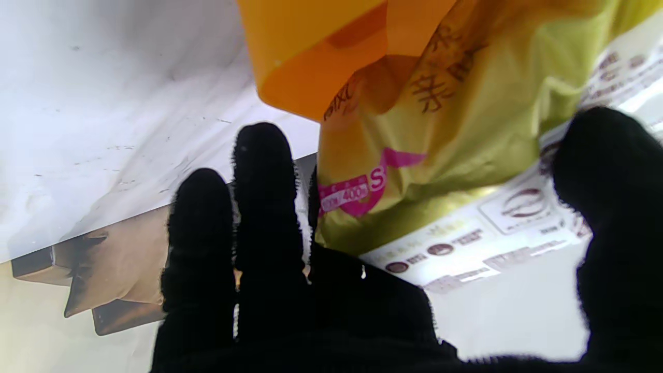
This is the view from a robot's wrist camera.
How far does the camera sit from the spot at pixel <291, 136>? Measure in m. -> 0.31 metres
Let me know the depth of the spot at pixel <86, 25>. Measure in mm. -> 111 millimetres
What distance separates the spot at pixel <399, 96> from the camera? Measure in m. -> 0.07 metres
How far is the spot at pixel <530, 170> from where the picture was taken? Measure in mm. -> 65 millimetres
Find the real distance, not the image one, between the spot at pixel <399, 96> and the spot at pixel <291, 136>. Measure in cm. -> 26 centimetres
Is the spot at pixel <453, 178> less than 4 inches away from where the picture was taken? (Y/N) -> Y
